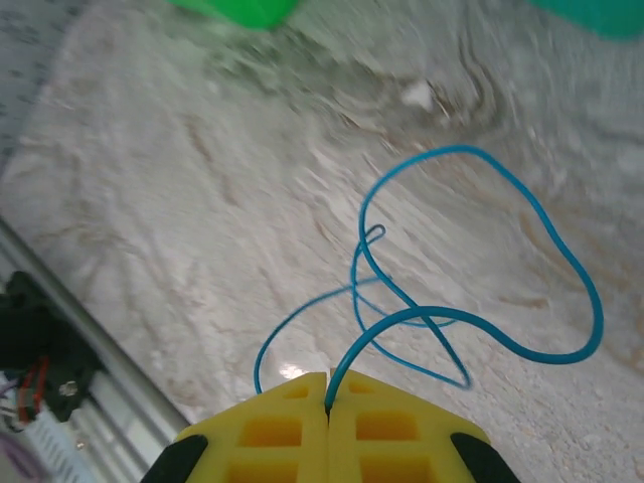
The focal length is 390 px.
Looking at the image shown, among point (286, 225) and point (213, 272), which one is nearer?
point (286, 225)

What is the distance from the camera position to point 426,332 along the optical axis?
0.232 m

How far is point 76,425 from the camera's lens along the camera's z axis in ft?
1.204

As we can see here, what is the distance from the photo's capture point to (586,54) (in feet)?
0.720

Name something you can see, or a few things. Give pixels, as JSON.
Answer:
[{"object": "blue cable", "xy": [453, 150]}]

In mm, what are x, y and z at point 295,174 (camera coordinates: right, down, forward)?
(-21, -51, 300)

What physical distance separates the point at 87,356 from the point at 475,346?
1.134 feet

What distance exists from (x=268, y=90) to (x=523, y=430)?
30.0 cm

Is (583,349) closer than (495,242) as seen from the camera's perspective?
Yes

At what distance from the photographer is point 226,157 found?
33.9 cm

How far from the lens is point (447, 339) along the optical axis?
226 mm

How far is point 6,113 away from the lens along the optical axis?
22.32 inches

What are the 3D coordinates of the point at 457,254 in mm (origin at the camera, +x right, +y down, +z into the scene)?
(79, 7, 232)

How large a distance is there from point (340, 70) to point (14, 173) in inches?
19.19

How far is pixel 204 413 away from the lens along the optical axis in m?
0.298

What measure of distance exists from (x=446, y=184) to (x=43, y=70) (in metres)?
0.636

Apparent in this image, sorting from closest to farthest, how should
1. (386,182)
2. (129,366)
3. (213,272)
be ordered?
(386,182)
(213,272)
(129,366)

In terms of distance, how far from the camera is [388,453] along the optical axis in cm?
5.9
